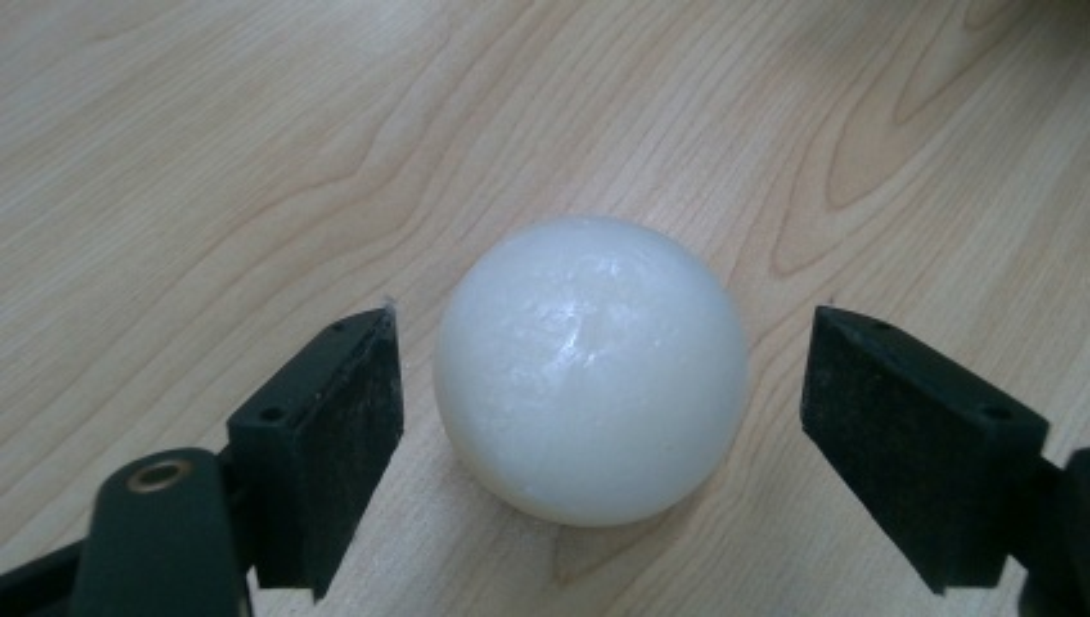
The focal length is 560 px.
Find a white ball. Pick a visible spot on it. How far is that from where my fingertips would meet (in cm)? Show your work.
Where the fingertips would meet: pixel (592, 345), depth ≈ 11.4 cm
White ball: pixel (592, 348), depth ≈ 10.8 cm
Ahead = object depth − fingertip depth = 10.8 − 11.4 = -0.6 cm
Right of the fingertips ≈ 0.0 cm
Down from the fingertips ≈ 0.0 cm
Total distance = √(ahead² + right² + down²) = √((-0.6)² + 0.0² + 0.0²) = 0.6 cm
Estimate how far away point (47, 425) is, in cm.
14.3
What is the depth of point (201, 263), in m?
0.16
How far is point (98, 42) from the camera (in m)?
0.19
